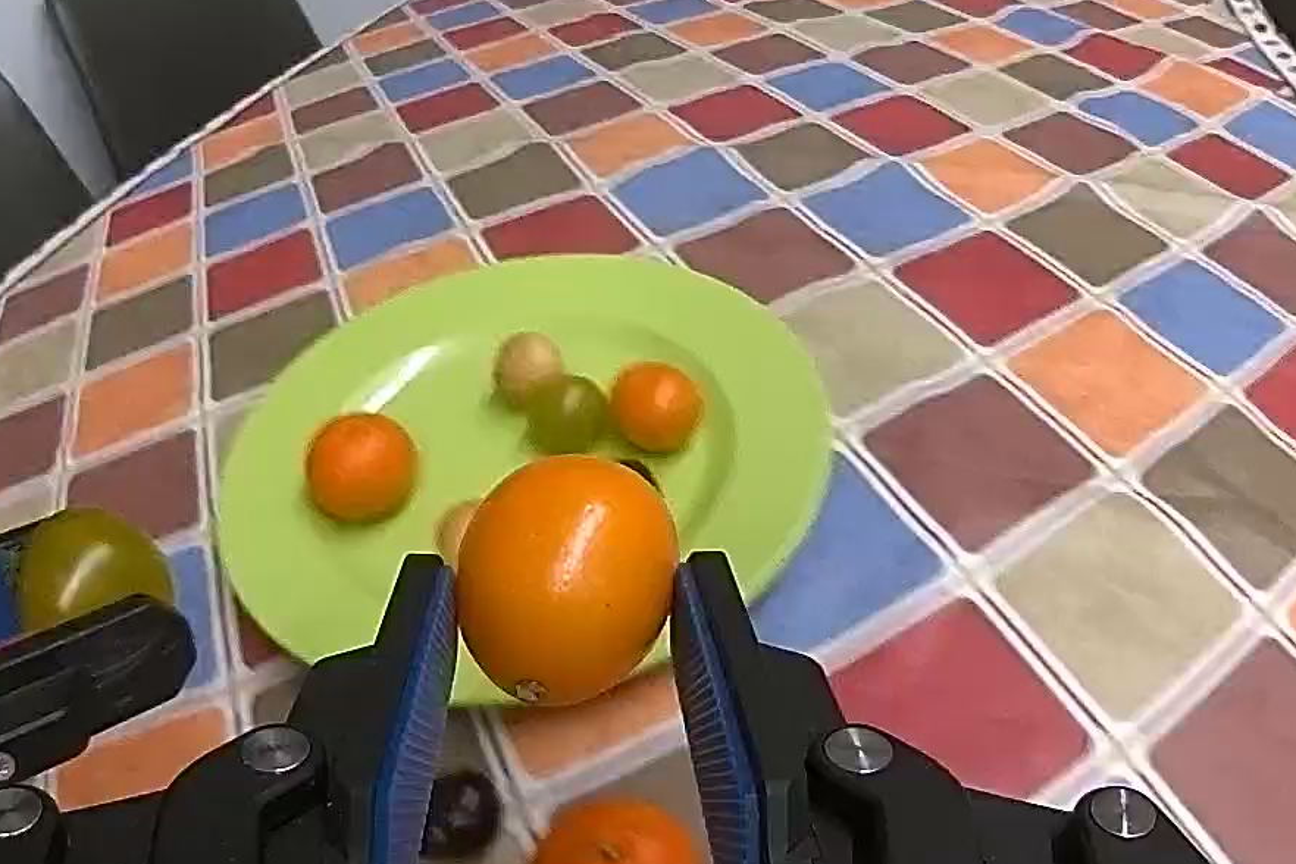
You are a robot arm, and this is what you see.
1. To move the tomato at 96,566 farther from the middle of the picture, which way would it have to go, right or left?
Left.
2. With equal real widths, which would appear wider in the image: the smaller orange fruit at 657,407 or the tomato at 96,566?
The tomato.
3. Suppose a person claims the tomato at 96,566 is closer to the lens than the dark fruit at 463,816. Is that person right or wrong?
Right.
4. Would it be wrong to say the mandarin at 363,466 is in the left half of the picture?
No.
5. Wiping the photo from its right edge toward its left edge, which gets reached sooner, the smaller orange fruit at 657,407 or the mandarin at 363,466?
The smaller orange fruit.
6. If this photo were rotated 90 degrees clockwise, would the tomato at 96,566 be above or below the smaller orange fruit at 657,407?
Above.
